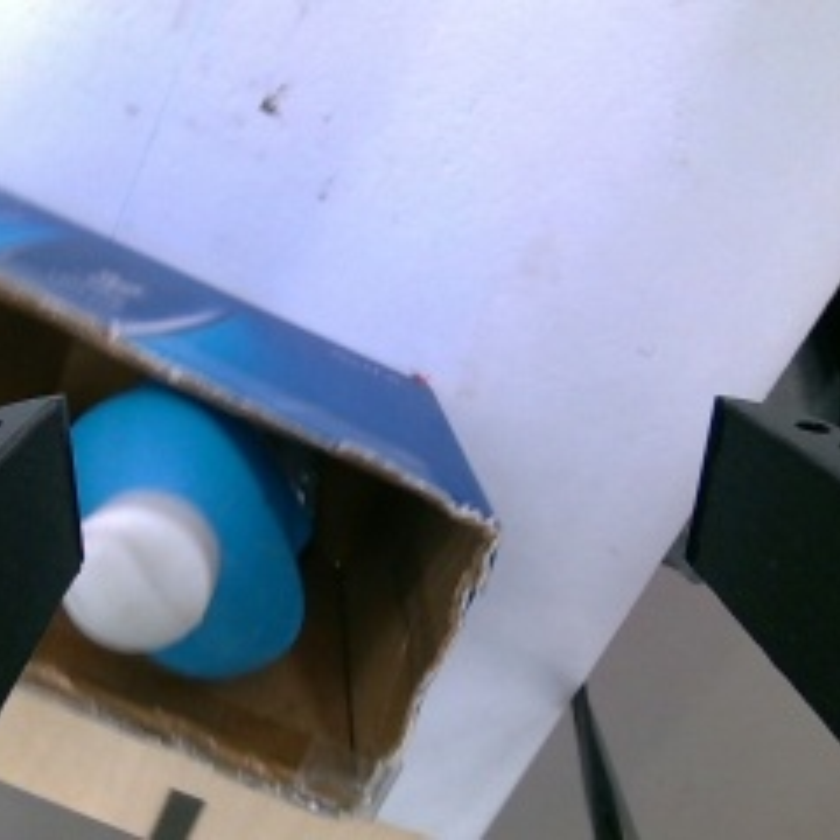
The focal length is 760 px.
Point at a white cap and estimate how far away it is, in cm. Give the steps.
Location: (134, 568)
Endpoints: (125, 652), (162, 496)
Apparent span = sqrt((162 - 125)^2 + (652 - 496)^2) = 160 px
Physical span: about 3.6 cm
Depth = focal length * physical span / apparent span = 760 * 3.6 / 160 = 17.1 cm
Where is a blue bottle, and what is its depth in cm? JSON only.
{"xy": [194, 530], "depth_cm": 16.6}
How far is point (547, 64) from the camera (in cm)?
31.2
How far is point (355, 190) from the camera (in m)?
0.326
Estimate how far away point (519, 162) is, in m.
0.322
